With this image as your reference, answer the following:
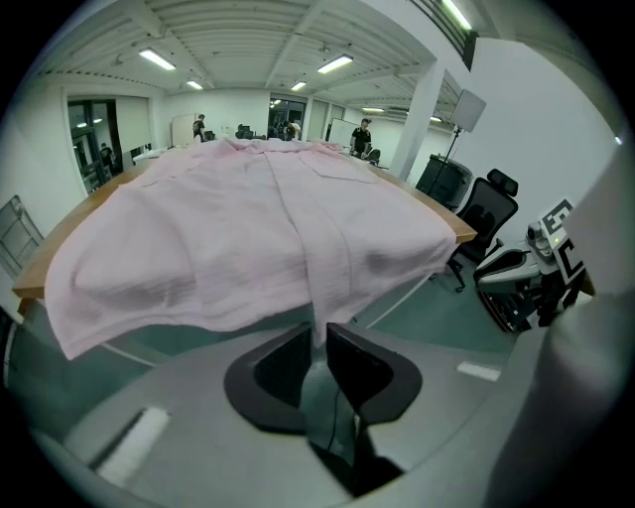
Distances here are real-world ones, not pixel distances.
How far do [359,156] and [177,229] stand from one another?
4.471 metres

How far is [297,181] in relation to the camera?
21.5 cm

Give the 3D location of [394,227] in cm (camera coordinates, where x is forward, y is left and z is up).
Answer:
(16.2, -9.2, 2.7)

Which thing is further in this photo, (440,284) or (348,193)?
(440,284)

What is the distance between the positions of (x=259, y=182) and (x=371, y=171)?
1.438 ft

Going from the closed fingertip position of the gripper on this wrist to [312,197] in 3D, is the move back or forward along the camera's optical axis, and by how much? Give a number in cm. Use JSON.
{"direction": "forward", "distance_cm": 6.9}

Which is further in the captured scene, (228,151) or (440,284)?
(440,284)

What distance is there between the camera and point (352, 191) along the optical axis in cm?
22.2

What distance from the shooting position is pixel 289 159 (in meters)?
0.331

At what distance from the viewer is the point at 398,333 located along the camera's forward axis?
0.930m

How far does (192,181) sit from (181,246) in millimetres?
131

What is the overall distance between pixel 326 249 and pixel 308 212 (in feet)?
0.176

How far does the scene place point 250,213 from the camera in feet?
0.444

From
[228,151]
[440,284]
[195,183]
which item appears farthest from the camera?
[440,284]

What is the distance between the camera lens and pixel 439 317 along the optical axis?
1.040 meters

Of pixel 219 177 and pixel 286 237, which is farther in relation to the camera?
pixel 219 177

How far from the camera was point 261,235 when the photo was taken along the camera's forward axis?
0.384ft

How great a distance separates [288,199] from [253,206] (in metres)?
0.040

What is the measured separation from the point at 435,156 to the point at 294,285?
2.349 meters

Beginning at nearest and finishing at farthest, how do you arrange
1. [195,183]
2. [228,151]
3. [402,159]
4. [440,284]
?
1. [195,183]
2. [228,151]
3. [440,284]
4. [402,159]

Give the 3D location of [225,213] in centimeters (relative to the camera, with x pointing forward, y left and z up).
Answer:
(12.8, 8.5, 3.5)

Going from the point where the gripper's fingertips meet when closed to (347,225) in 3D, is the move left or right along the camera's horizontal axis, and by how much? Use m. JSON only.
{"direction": "right", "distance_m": 0.024}

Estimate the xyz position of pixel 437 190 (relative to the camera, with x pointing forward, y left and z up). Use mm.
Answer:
(1519, -1544, 759)

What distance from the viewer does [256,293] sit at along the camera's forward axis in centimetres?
9.6

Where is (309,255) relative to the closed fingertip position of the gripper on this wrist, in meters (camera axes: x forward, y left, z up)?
(0.002, 0.013, 0.050)

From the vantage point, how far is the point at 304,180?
224mm

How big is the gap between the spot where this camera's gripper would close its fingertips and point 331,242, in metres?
0.062
